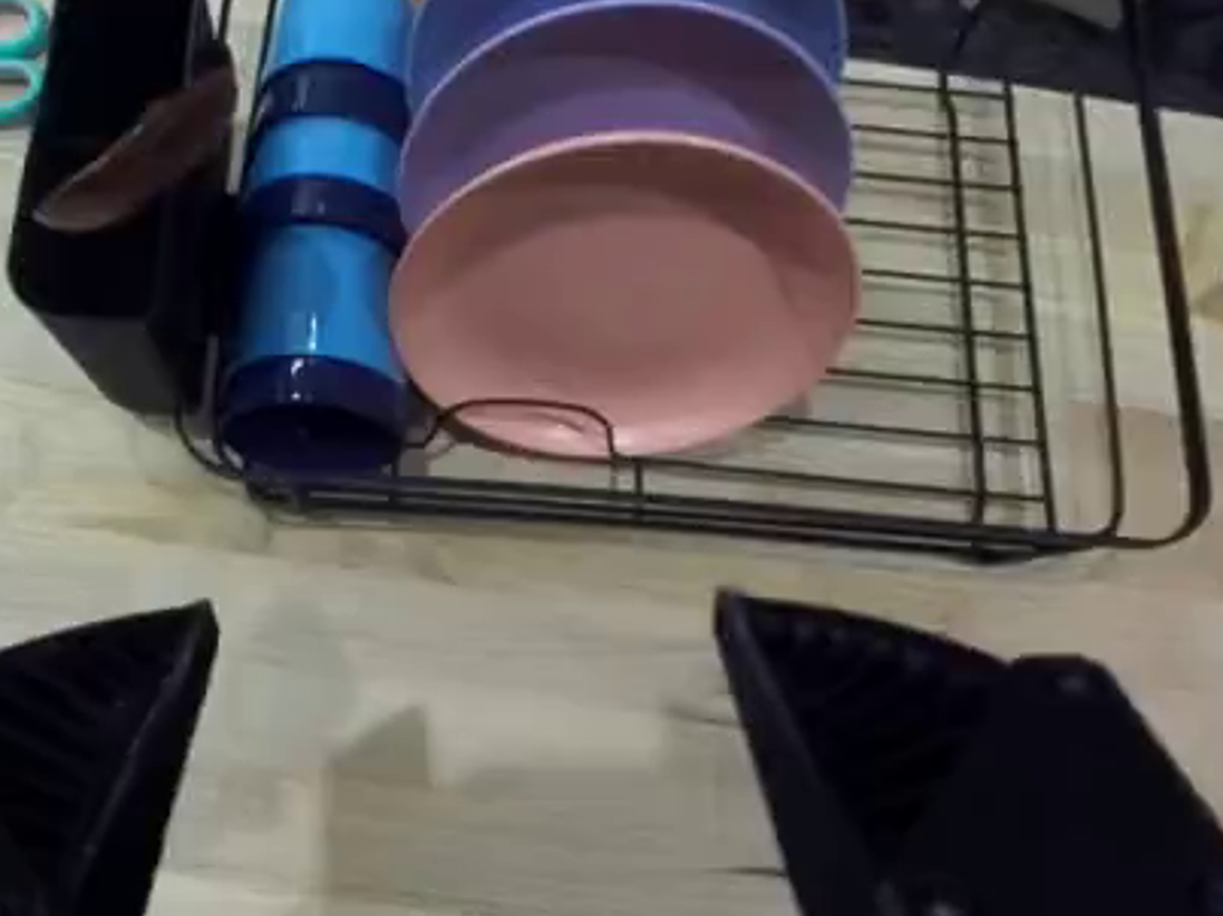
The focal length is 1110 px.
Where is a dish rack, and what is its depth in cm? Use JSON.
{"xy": [945, 450], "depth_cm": 53.7}
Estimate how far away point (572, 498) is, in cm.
43.5
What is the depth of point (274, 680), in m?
0.480
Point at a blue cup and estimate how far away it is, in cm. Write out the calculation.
Pixel: (326, 329)
Opposite edges: (315, 225), (315, 471)
Size in the image = 471 − 225 = 246 px
True size ≈ 10.3 cm
Depth = focal length × true size / size in the image = 1110 × 10.3 / 246 = 46.5 cm
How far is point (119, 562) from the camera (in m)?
0.489
